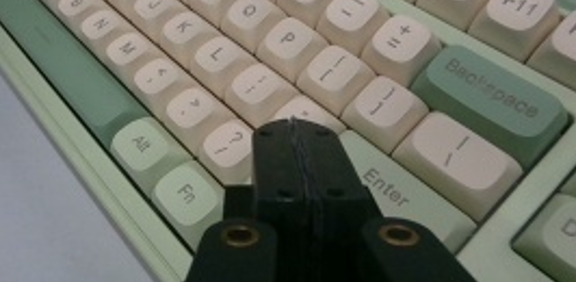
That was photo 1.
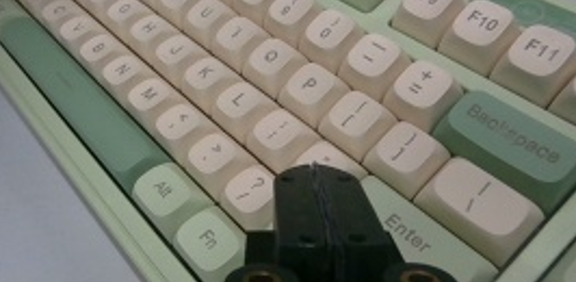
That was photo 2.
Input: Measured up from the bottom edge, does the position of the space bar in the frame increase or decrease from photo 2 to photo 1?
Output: increase
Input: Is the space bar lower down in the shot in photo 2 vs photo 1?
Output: yes
